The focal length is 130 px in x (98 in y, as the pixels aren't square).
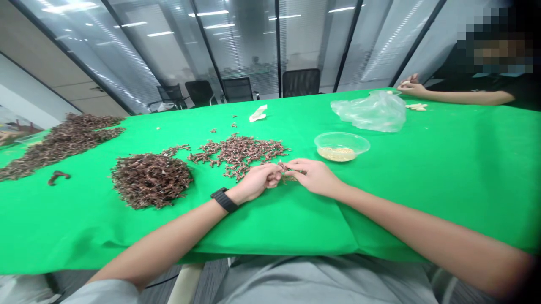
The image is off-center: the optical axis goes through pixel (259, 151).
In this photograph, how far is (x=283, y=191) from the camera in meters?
0.328

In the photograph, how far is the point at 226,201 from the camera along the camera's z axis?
0.266 m

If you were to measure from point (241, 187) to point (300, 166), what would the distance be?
0.143 meters

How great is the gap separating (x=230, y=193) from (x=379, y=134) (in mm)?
584

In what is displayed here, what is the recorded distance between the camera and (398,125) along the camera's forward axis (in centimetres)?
48.6

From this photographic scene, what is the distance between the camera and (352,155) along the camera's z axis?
39.8 cm

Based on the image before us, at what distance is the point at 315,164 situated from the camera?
283mm

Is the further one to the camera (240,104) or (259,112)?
(240,104)

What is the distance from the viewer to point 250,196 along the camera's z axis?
288mm

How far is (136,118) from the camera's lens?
103.0 centimetres

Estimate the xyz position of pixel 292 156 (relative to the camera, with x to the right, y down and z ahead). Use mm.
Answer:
(108, 21, 439)

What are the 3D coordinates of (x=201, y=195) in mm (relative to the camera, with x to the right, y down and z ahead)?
(-152, 153, 348)

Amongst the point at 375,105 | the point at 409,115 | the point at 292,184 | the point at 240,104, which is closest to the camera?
the point at 292,184

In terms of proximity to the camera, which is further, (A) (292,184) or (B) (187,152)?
(B) (187,152)

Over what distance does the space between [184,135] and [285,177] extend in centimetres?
58.9

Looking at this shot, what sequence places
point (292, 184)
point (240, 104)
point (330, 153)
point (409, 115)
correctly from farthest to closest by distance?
point (240, 104) → point (409, 115) → point (330, 153) → point (292, 184)

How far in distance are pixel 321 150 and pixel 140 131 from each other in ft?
3.262

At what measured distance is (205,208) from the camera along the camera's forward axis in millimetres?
254

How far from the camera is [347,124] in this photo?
1.930 ft

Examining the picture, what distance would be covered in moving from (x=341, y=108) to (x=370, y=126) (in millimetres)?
149

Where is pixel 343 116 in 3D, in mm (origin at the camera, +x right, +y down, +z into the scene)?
(348, -192, 553)

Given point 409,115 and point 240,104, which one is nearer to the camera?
point 409,115

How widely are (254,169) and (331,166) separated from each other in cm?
22.9
